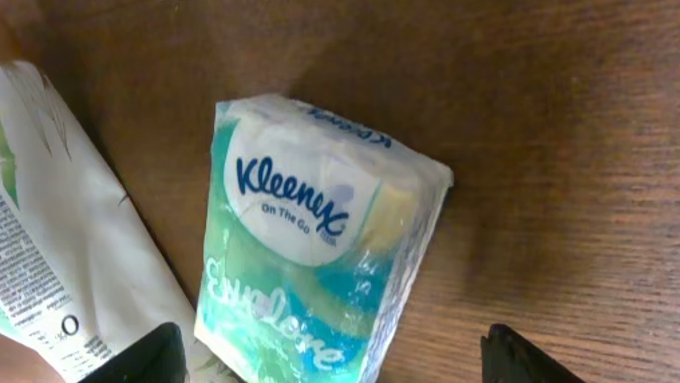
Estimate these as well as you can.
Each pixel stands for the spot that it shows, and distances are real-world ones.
direct distance pixel (475, 280)–pixel (435, 177): 32 millimeters
direct distance pixel (390, 50)–pixel (102, 197): 122 millimeters
direct distance pixel (382, 126)–pixel (569, 283): 54 millimeters
distance from camera to pixel (102, 197): 159 millimeters
pixel (569, 283) depth (from camera): 95 millimeters
more distant: pixel (475, 280) or pixel (673, 267): pixel (475, 280)
pixel (435, 177) distance from viewpoint: 91 millimeters
